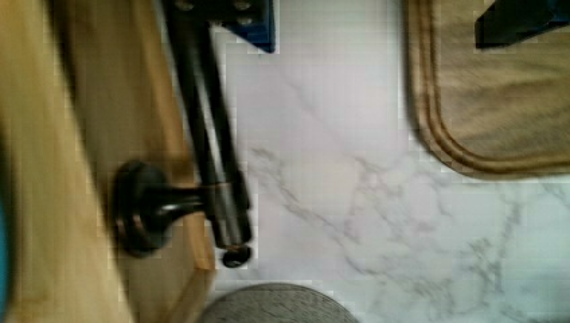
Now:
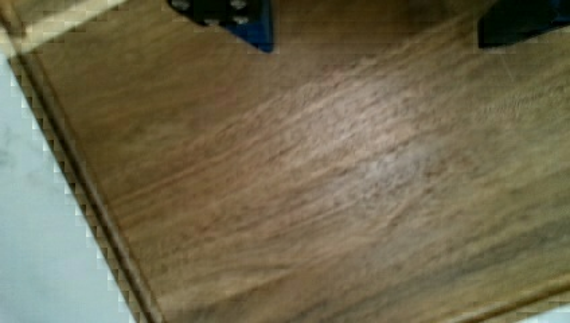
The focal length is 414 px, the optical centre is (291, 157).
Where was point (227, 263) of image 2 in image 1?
[508, 55]
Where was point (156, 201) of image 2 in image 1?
out of view
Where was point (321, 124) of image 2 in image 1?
out of view
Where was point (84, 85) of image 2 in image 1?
out of view
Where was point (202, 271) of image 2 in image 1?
[483, 57]
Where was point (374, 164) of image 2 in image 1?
out of view
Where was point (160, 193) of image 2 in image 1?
out of view
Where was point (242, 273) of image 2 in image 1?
[517, 68]
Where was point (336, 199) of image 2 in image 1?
out of view
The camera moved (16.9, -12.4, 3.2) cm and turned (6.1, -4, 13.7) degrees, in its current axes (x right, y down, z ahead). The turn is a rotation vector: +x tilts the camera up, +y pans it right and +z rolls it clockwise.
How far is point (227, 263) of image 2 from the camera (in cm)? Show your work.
Match in image 1: (508, 55)
Lens distortion: small
Corrected for the turn = (508, 55) rotated by (-6.1, 4, -13.7) degrees = (514, 45)
Parallax in x = 514 - 227 = 287 px
Pixels from centre = 514 - 291 = 223 px
Depth = (focal length * move right - pixels from centre * move ahead) / parallax = (414 * 16.9 - 223 * 3.2) / 287 = (6996.6 - 713.6) / 287 = 6283 / 287 = 21.9 cm
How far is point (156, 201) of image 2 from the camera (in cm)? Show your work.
Match in image 1: out of view, so can't triangulate
Depth by eye ~ 22.0 cm
